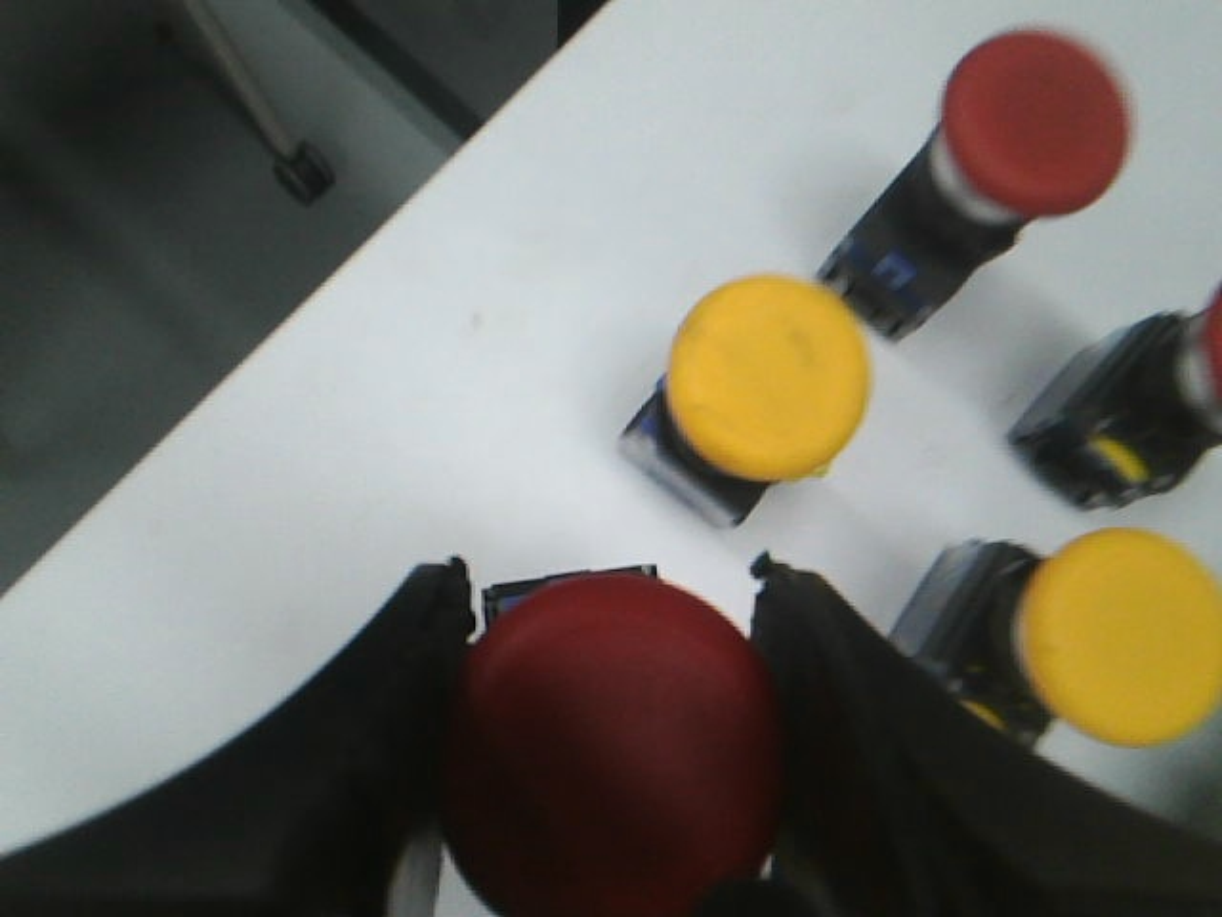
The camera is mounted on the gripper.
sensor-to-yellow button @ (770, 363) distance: 6.8 inches
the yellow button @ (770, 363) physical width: 1.5 inches
